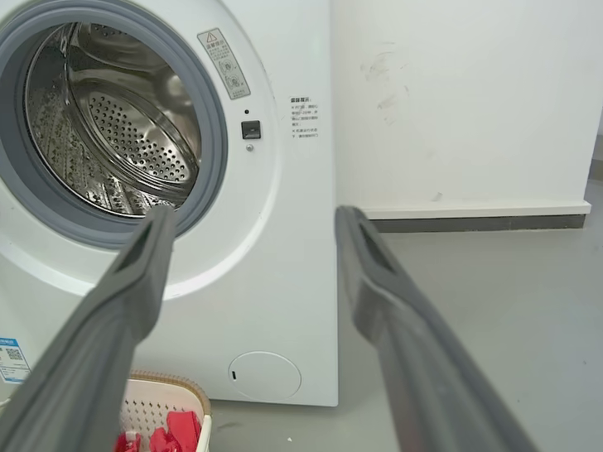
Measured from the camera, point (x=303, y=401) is 68.1 centimeters away.
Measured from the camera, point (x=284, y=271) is 55.1 centimeters away.
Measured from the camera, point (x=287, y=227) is 51.8 centimeters away.
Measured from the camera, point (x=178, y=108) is 83.6 centimeters away.
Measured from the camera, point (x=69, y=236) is 56.5 centimeters away.
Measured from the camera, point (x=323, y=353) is 62.5 centimeters away.
